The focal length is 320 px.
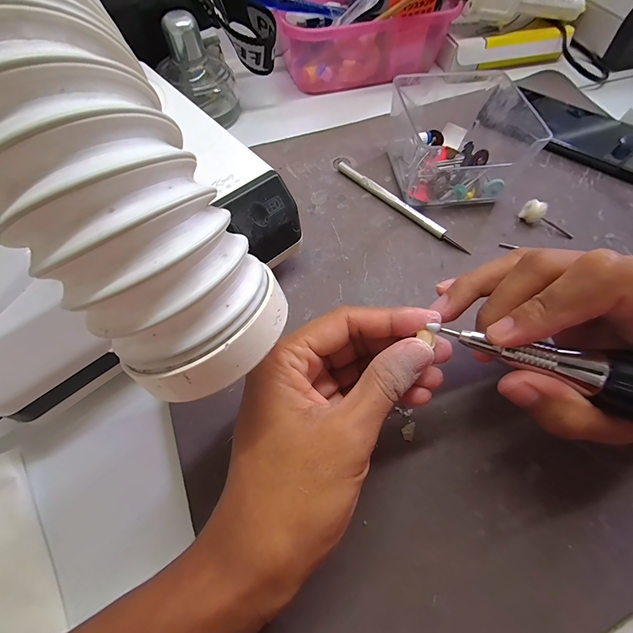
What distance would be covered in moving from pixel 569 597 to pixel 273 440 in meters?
0.162

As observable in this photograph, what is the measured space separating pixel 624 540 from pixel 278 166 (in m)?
0.346

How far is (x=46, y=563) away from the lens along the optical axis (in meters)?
0.158

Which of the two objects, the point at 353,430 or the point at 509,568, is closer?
the point at 353,430

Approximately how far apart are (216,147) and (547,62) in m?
0.438

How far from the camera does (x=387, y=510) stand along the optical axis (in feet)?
0.560

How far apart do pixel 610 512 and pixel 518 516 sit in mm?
50

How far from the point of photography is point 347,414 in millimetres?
130

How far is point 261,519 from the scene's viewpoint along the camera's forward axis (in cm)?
11.4

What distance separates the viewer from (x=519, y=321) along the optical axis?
0.127m

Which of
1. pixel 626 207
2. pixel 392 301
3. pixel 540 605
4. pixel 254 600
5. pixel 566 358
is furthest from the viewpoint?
pixel 626 207

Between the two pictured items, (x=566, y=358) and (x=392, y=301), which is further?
(x=392, y=301)

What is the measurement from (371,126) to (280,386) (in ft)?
0.973

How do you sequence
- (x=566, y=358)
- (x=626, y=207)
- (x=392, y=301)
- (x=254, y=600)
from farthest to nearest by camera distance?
(x=626, y=207) > (x=392, y=301) > (x=566, y=358) > (x=254, y=600)

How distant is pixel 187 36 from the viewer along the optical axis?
27.2 cm

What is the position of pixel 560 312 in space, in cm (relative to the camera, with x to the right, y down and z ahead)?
(9.0, -0.2, 11.8)

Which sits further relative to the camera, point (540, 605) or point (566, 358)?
point (540, 605)

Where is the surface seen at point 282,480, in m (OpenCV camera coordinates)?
(-0.013, 0.060, 0.118)

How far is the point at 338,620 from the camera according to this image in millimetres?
150

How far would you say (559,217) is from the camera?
0.269 meters

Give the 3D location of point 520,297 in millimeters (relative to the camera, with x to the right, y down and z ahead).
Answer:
(87, -8, 136)

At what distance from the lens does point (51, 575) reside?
15.6cm

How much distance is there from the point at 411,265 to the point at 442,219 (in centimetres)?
5.6
